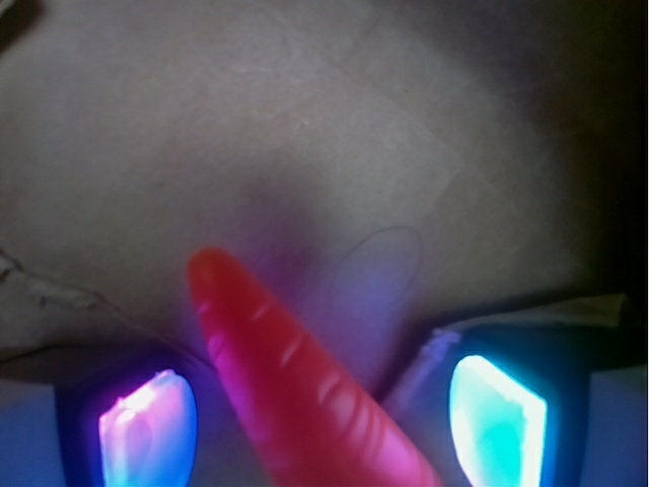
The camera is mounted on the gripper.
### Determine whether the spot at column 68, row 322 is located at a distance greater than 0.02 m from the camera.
Yes.

